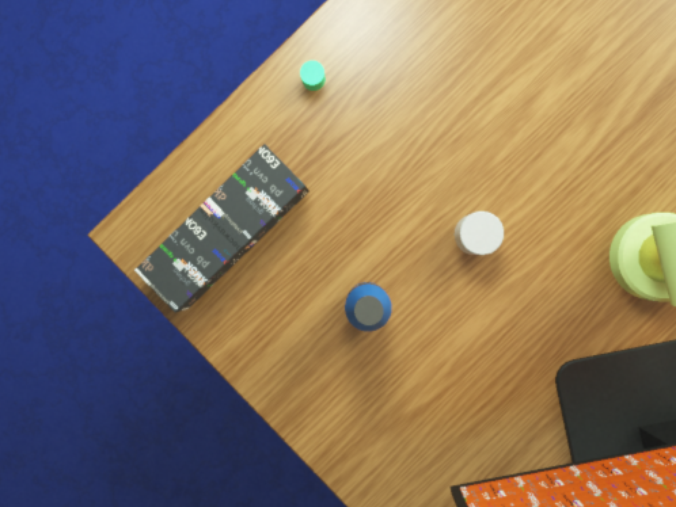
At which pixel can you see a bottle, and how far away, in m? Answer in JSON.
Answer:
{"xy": [368, 307], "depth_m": 0.710}

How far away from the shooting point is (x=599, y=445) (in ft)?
2.676

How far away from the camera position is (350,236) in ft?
2.738

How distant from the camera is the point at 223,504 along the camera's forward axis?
1.533m

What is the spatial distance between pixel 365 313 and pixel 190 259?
0.211 meters

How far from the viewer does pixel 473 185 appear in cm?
83.1

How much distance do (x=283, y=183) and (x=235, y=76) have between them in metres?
0.848

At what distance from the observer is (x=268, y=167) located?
30.33 inches

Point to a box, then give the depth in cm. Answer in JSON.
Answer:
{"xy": [221, 229], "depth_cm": 77.1}

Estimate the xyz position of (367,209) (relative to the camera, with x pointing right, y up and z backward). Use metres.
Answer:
(0.035, 0.054, -0.834)

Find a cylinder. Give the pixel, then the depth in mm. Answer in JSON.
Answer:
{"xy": [312, 75], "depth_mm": 806}

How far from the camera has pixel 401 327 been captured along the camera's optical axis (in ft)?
2.731

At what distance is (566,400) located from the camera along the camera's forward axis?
0.817m

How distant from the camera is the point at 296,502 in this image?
5.015ft

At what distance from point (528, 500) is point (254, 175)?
435mm

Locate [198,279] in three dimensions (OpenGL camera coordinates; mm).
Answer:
(-156, -30, -772)
